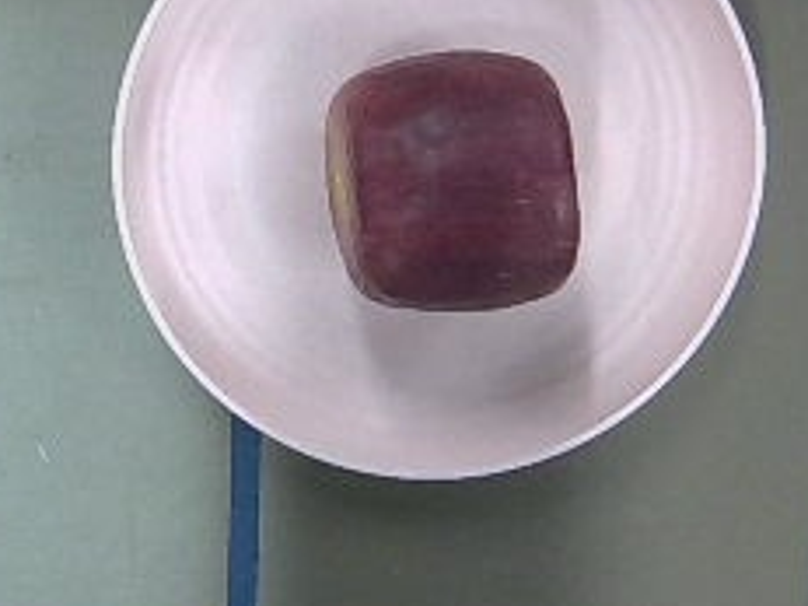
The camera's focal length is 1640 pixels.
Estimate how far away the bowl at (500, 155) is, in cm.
49.1
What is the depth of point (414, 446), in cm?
50.8
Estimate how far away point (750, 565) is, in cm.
53.8
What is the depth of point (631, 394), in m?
0.502
